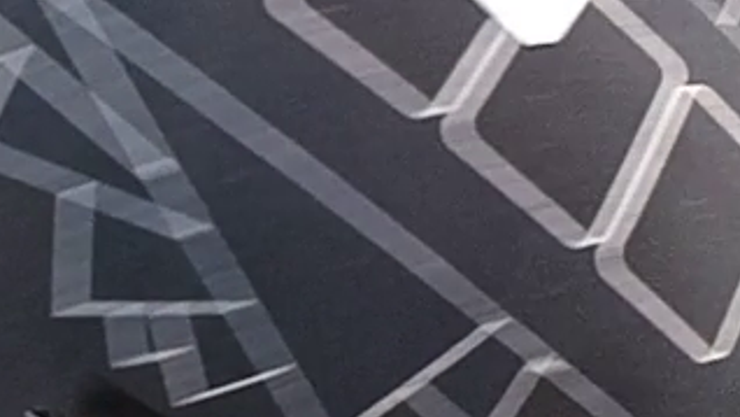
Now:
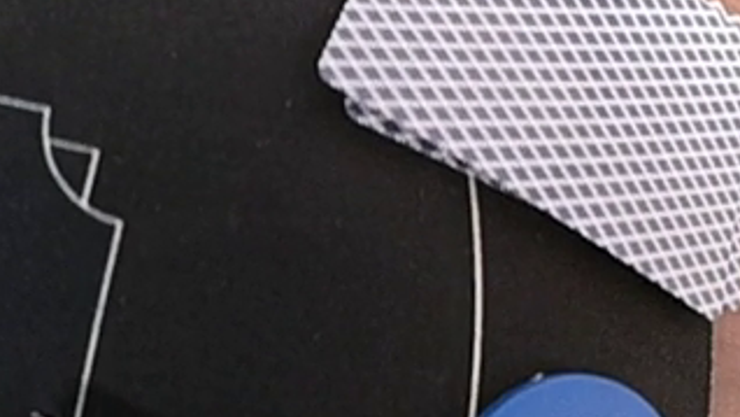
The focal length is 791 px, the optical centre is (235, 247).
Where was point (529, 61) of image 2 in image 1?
out of view
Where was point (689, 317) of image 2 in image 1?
out of view
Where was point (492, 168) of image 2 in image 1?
out of view
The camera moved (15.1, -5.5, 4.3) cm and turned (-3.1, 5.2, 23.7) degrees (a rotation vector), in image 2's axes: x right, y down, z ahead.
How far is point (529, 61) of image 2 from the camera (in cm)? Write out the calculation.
Same point in image 1: out of view, so can't triangulate
Depth ≈ 12.5 cm
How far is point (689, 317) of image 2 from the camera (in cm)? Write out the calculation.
Same point in image 1: out of view, so can't triangulate
Depth ≈ 12.5 cm
